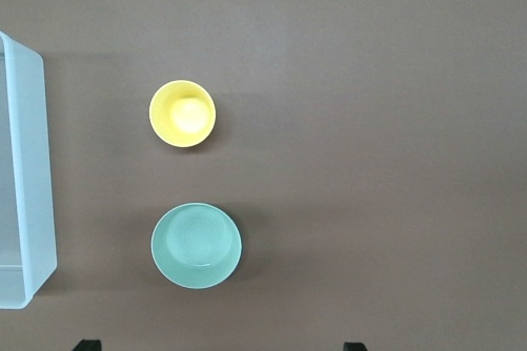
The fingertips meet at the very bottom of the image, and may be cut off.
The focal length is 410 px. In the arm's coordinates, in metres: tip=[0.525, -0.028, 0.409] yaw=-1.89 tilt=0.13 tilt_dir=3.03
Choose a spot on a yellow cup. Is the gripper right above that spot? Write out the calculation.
Yellow cup: pixel (182, 114)
Spot straight below the gripper: (235, 176)
Offset right in the image ≈ -0.068 m
Offset up in the image ≈ 0.088 m
Image right, in the arm's axes = (cos(yaw), sin(yaw)) = (cos(-1.89), sin(-1.89)) = (-0.314, -0.949)
Image up, in the arm's axes = (-sin(yaw), cos(yaw)) = (0.949, -0.314)
Move = offset right × image right + offset up × image up = -0.068 × (-0.314, -0.949) + 0.088 × (0.949, -0.314) = (0.105, 0.037) m
Goal = tip + move = (0.525, -0.028) + (0.105, 0.037) = (0.630, 0.009) m
Length of the move = √(0.105² + 0.037²) = 0.111 m
Lined up (within 0.02 m)? 0.111 ≥ 0.02, so no
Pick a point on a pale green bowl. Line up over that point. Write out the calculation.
Pale green bowl: pixel (196, 245)
Spot straight below the gripper: (235, 176)
Offset right in the image ≈ -0.060 m
Offset up in the image ≈ -0.100 m
Image right, in the arm's axes = (cos(yaw), sin(yaw)) = (cos(-1.89), sin(-1.89)) = (-0.314, -0.949)
Image up, in the arm's axes = (-sin(yaw), cos(yaw)) = (0.949, -0.314)
Move = offset right × image right + offset up × image up = -0.060 × (-0.314, -0.949) + (-0.100) × (0.949, -0.314) = (-0.076, 0.088) m
Goal = tip + move = (0.525, -0.028) + (-0.076, 0.088) = (0.449, 0.060) m
Length of the move = √((-0.076)² + 0.088²) = 0.116 m
Already lined up (within 0.02 m)? 0.116 ≥ 0.02, so no
